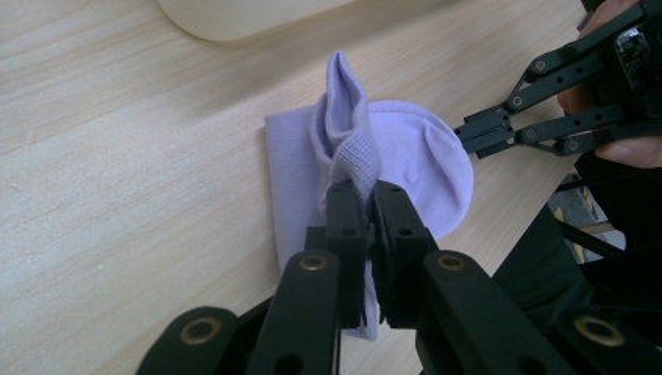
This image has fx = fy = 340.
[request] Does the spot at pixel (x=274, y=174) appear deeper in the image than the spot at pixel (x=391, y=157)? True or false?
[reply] false
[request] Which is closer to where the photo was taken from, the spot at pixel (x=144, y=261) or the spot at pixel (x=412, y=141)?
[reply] the spot at pixel (x=144, y=261)
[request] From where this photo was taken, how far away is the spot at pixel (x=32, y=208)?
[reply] 12.1 cm
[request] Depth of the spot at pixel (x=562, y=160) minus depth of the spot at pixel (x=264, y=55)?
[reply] 11.6 cm
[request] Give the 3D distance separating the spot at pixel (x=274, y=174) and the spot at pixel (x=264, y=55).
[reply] 6.4 cm
